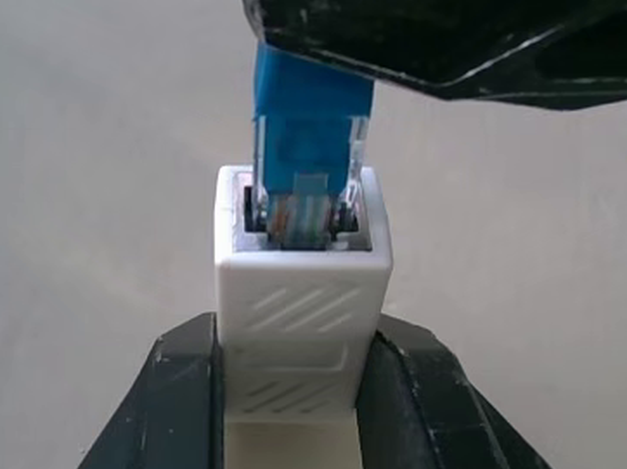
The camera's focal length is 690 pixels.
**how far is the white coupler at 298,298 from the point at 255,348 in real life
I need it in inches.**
0.4 inches

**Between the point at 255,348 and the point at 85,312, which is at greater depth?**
the point at 85,312

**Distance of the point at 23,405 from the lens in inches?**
4.0 inches

